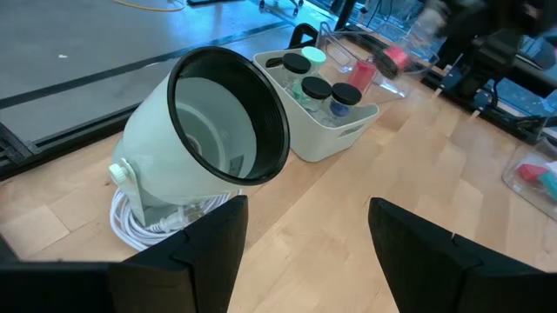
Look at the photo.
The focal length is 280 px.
The approach depth from the fingertips to the white bin at pixel x=335, y=130 is about 28 cm.
With the gripper as reference, the white bin at pixel x=335, y=130 sits to the right.
